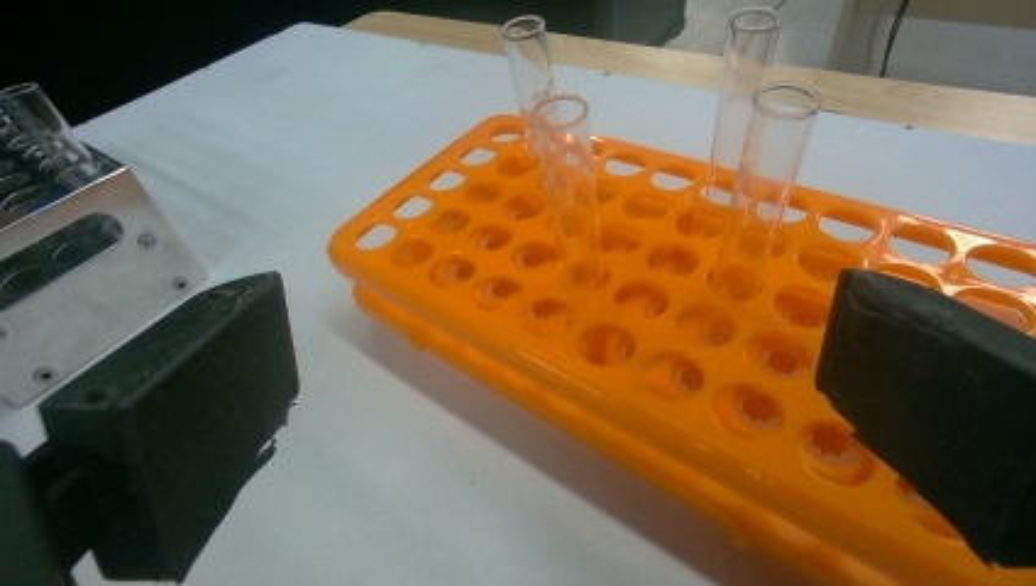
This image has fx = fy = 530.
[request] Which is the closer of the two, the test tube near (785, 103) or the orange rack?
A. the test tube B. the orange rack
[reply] A
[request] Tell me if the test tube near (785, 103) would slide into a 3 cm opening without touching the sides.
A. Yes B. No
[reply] A
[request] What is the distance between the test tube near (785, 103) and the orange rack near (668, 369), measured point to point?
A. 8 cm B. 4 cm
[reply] A
